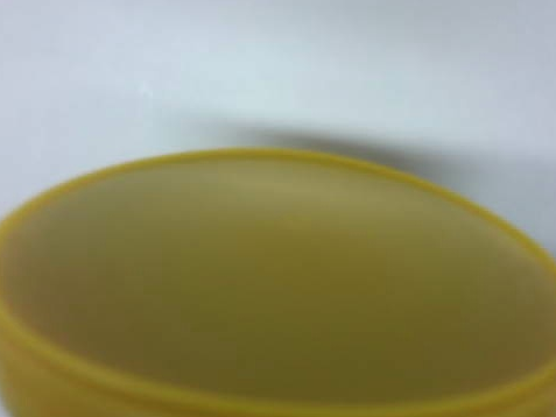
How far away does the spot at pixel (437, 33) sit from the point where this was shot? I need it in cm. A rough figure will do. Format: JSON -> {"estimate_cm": 10}
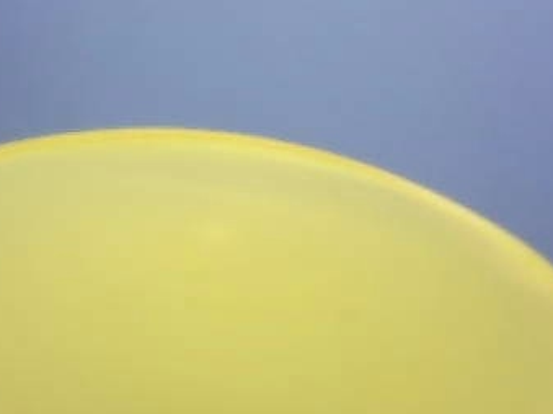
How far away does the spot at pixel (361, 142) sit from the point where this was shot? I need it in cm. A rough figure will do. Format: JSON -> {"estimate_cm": 74}
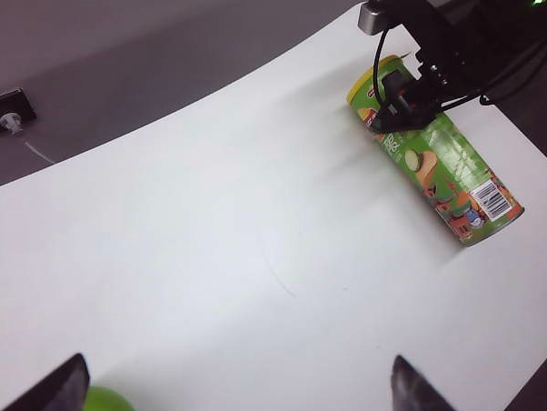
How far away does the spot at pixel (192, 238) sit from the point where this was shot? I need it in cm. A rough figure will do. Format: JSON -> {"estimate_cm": 40}
